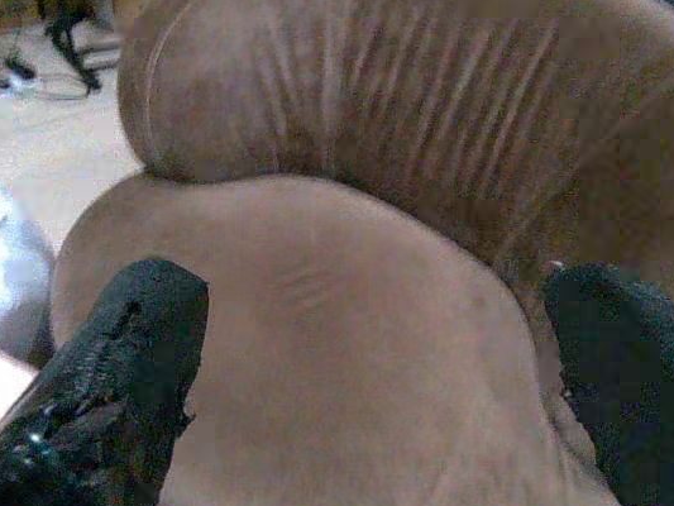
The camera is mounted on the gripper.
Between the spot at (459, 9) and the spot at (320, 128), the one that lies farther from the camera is the spot at (320, 128).
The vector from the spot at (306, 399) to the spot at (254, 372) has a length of 6 cm.
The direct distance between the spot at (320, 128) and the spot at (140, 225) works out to 31 cm.
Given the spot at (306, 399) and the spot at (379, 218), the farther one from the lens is the spot at (379, 218).
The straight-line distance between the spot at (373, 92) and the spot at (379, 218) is 19 cm.
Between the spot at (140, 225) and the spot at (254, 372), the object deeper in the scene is the spot at (140, 225).
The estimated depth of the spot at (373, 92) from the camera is 76 cm.
